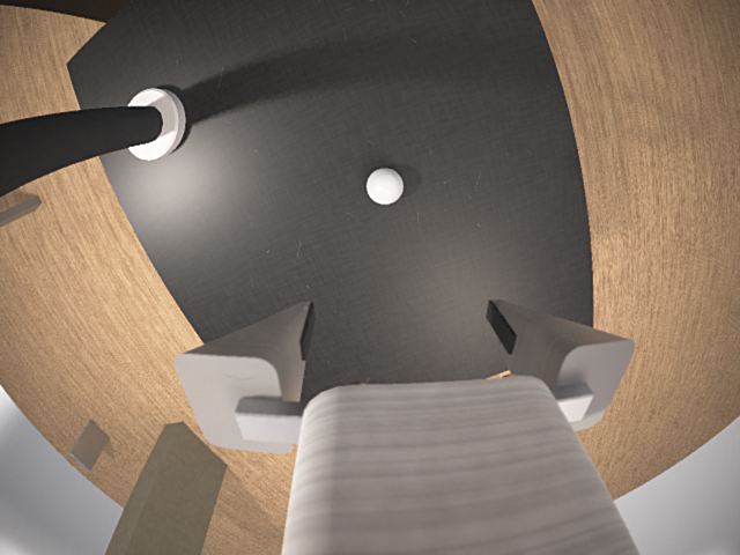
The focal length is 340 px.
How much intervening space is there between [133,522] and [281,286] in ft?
6.058

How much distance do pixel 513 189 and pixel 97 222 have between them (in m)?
1.727

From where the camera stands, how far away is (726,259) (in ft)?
4.349

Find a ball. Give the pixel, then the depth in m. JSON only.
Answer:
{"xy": [384, 186], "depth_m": 0.338}

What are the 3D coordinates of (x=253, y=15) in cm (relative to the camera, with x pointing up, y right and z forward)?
(29.6, -13.1, 28.3)

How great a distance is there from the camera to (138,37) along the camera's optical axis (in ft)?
0.909

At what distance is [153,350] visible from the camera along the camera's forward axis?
156.3 centimetres

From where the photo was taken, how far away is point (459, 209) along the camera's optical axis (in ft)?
1.275

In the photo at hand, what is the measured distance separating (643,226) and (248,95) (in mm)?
1749

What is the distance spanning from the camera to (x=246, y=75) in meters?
0.316

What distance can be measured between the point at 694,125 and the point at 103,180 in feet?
9.453

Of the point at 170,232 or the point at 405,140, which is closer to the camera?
the point at 405,140

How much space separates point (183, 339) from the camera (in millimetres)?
1521

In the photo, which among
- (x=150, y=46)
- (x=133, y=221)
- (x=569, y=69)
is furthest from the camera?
(x=569, y=69)

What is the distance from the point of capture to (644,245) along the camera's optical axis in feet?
4.265

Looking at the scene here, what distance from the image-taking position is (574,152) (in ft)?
1.153

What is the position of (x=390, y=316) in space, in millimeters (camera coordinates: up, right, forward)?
(-53, 27, 454)

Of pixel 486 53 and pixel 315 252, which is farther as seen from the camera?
pixel 315 252
